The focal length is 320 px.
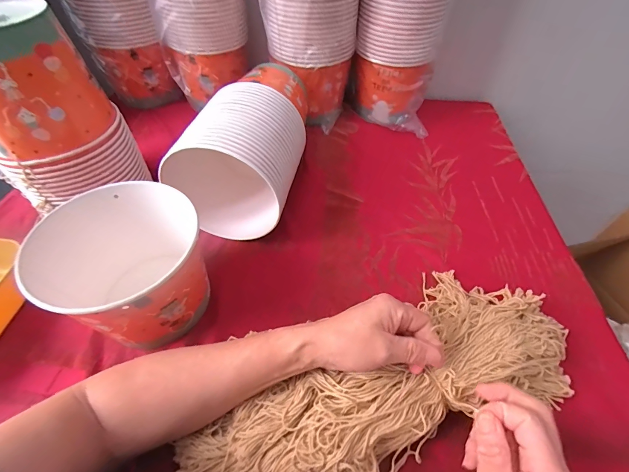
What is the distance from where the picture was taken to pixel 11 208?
546 mm

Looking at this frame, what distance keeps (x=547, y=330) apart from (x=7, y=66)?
656 millimetres

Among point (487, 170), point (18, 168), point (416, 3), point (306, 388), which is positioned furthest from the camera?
point (487, 170)

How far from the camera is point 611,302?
33.44 inches

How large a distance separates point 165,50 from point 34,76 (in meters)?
0.321

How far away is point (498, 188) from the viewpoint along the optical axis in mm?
576

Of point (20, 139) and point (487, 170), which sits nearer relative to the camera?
point (20, 139)

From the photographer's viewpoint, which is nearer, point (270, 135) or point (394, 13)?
point (270, 135)

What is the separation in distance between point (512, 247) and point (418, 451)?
0.331m

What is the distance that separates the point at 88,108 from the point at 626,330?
1108 mm

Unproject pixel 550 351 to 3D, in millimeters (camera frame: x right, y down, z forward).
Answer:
(252, 123, 337)

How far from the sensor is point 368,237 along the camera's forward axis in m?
0.496

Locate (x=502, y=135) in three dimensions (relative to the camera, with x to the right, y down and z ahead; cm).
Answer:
(41.0, -22.1, 69.0)

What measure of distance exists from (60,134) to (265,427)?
425 millimetres

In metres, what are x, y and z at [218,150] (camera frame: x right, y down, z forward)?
(-0.110, -0.099, 0.364)

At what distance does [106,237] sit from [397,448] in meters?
0.412

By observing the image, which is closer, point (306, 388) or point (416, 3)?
point (306, 388)

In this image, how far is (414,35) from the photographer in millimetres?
574

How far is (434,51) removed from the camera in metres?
0.601

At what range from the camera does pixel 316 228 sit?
0.506 m

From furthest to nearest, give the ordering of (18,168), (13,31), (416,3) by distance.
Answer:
(416,3), (18,168), (13,31)

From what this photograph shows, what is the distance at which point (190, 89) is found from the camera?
660 mm

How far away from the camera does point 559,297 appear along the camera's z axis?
1.441 feet
